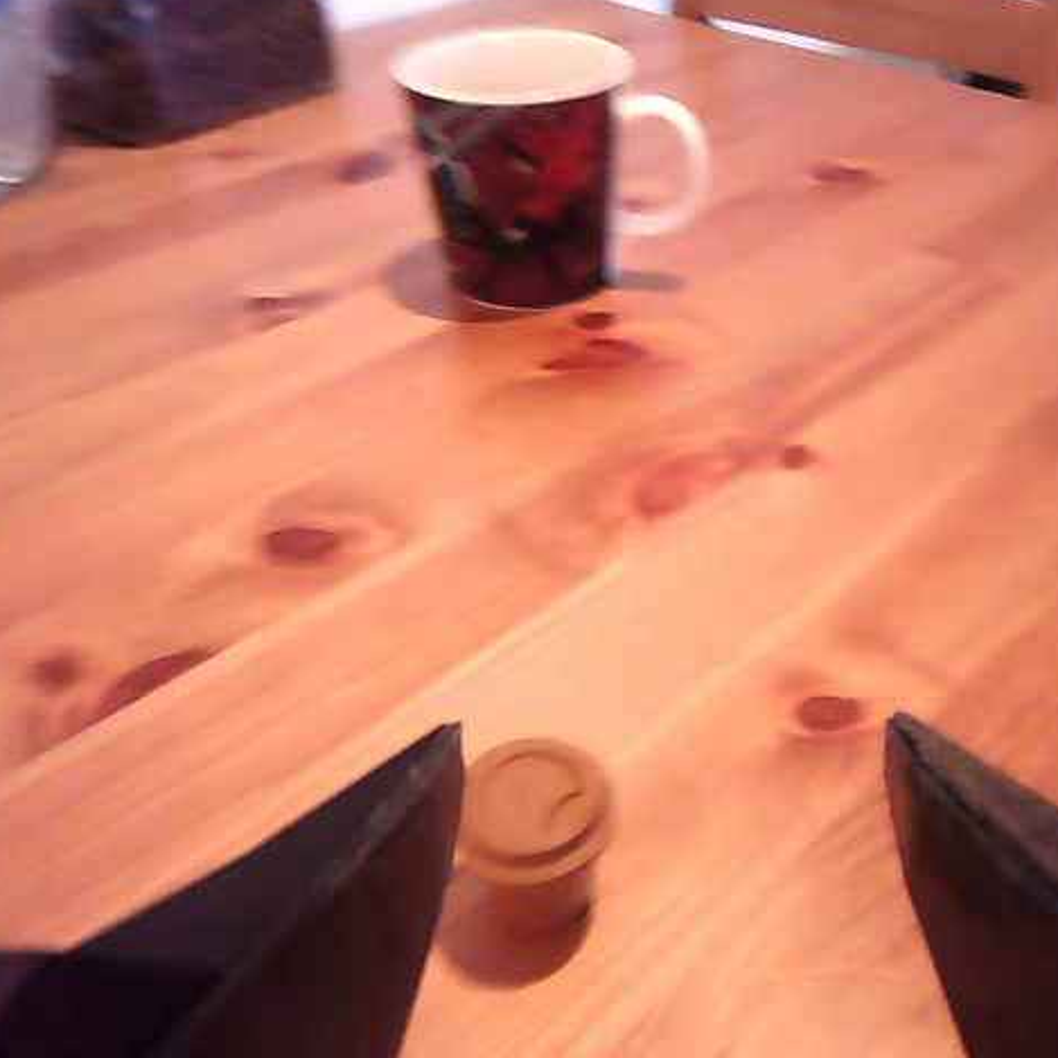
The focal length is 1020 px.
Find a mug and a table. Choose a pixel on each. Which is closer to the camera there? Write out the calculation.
Mug: at (522, 161), depth ≈ 34.9 cm
Table: at (984, 472), depth ≈ 30.9 cm
Compare the depths: 30.9 < 34.9
Answer: table
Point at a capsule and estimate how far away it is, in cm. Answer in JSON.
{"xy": [533, 815], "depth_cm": 18.3}
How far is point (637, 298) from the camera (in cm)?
39.7
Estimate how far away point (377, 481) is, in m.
0.31
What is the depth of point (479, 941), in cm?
19.7
